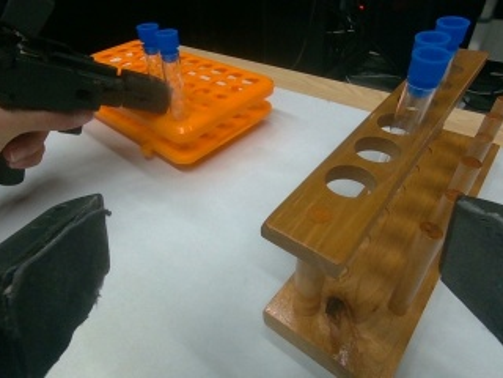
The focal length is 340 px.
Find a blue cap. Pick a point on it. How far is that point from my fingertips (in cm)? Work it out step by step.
Where the fingertips would meet: at (265, 208), depth ≈ 11.2 cm
Blue cap: at (429, 60), depth ≈ 16.1 cm
Forward = object depth − fingertip depth = 16.1 − 11.2 = 4.9 cm
Right of the fingertips ≈ 8.2 cm
Down from the fingertips ≈ -6.7 cm
Straight-line distance = √(forward² + right² + down²) = √(4.9² + 8.2² + (-6.7)²) = 11.7 cm
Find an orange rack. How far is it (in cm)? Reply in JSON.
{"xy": [225, 90], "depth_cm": 32.4}
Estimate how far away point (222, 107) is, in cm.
29.8
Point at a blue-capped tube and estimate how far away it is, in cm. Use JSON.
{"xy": [168, 35], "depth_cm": 23.9}
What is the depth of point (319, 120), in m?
0.36
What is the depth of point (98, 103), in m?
0.24
